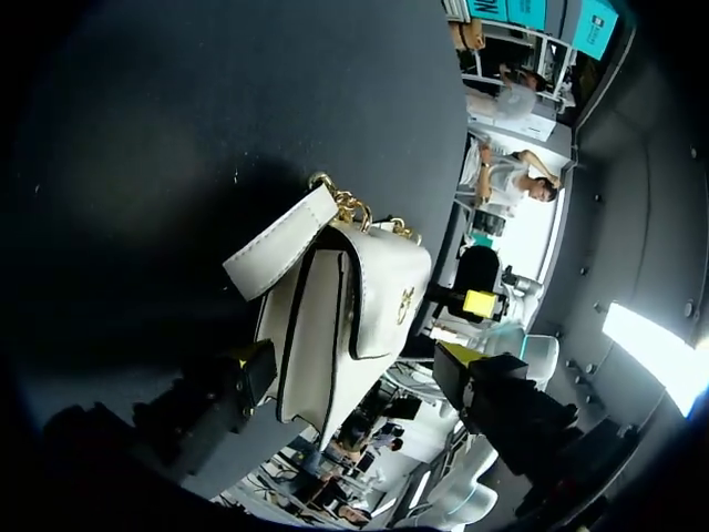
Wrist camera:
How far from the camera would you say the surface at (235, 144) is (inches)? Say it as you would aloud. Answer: Three inches.
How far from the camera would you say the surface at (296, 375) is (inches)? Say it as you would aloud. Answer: Five inches.
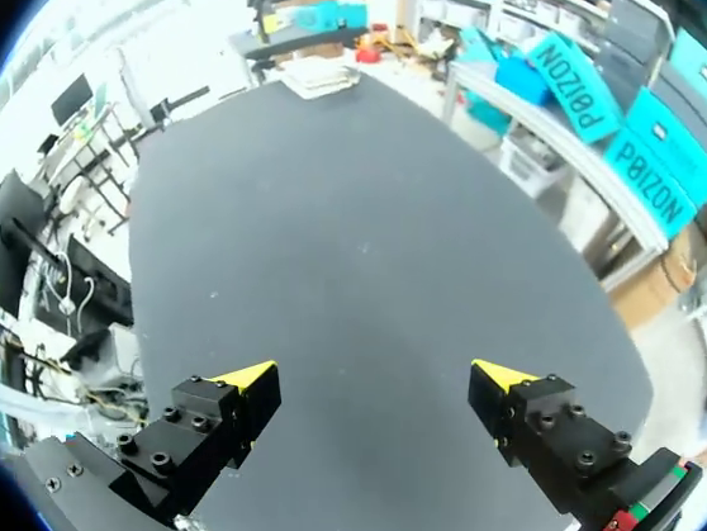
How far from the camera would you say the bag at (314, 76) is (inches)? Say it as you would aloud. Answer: Twenty-one inches.
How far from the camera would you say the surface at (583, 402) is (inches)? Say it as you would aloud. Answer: Nine inches.
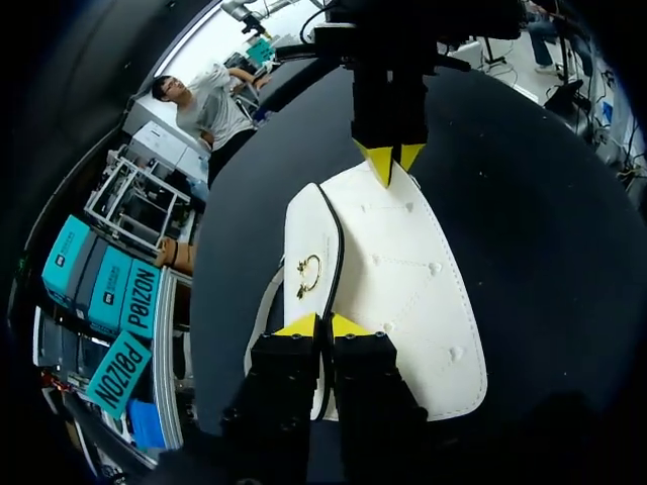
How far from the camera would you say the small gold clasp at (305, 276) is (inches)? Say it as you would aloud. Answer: Seven inches.
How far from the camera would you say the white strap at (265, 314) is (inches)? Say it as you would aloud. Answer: Ten inches.
